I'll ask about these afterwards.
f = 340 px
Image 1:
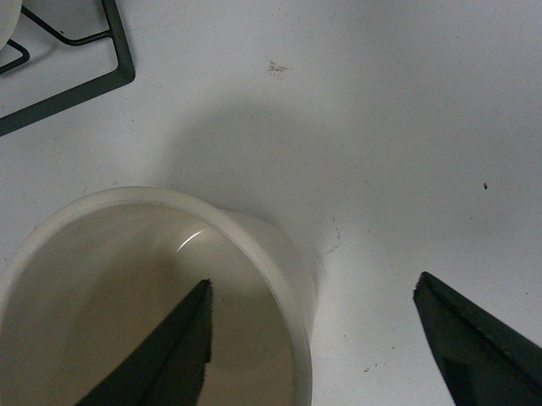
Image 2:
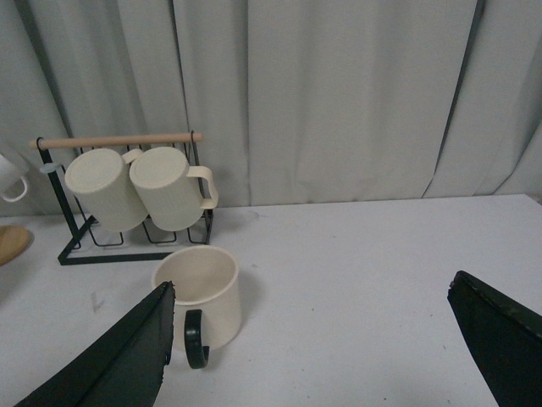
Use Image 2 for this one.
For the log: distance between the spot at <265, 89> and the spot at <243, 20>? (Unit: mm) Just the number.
96
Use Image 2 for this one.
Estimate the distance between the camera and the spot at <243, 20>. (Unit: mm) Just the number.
456
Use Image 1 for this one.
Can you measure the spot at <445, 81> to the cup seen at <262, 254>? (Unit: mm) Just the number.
136
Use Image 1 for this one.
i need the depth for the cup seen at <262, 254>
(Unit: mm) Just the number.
86
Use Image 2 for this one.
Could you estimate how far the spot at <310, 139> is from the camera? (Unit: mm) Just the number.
563
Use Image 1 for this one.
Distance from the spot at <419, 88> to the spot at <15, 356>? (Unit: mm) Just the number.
192
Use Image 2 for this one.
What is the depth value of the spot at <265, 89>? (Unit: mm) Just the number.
504
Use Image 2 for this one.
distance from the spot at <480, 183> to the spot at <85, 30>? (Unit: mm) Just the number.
705
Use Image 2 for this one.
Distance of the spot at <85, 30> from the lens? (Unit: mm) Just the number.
450
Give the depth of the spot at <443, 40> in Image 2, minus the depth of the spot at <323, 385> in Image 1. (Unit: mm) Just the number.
311
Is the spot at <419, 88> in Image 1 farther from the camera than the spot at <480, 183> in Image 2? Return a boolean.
False
